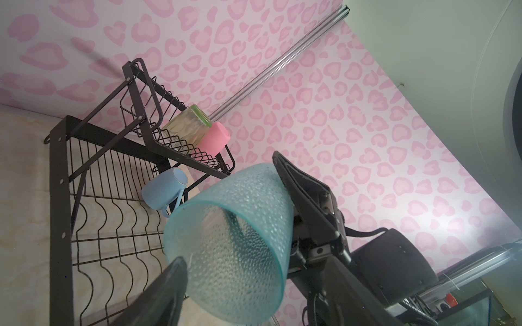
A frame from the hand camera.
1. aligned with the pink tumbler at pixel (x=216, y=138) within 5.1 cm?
No.
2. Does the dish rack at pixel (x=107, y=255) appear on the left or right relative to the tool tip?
I'm going with left.
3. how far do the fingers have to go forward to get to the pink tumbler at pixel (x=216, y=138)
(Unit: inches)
15.5 in forward.
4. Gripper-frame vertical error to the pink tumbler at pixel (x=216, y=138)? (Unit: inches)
You'd move 3.0 in down.
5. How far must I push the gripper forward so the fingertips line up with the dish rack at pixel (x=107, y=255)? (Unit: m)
Roughly 0.178 m.
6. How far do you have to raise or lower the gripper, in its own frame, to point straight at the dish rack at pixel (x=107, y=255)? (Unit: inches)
It's 8.8 in down in the gripper's frame.
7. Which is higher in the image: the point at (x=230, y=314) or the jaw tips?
In the image, the jaw tips appear higher than the point at (x=230, y=314).
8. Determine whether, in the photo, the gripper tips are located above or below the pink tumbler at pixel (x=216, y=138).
In the photo, the gripper tips are below the pink tumbler at pixel (x=216, y=138).
